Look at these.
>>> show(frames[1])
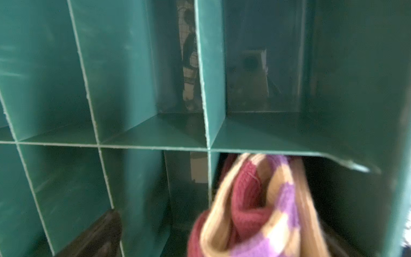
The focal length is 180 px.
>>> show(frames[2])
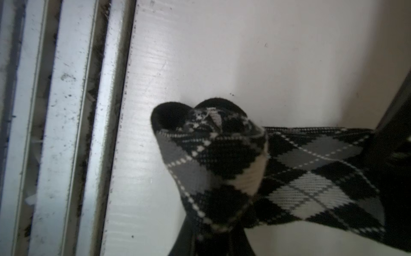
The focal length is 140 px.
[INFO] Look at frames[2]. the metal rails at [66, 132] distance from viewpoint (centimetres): 9.8
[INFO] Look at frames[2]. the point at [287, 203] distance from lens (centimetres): 10.5
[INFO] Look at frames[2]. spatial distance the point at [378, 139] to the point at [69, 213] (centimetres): 21.2
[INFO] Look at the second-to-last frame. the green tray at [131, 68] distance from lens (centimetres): 12.0
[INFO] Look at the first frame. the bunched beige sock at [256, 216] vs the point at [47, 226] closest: bunched beige sock at [256, 216]
